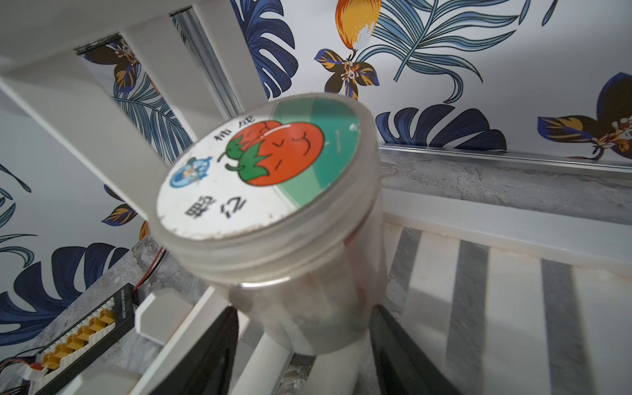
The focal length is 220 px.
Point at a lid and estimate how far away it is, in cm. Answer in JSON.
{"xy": [257, 169], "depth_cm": 7.4}
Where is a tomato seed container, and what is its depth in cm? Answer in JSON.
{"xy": [266, 220], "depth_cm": 5.8}
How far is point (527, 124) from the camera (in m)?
0.308
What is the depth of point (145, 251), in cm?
40.3
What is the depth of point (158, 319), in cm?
11.2
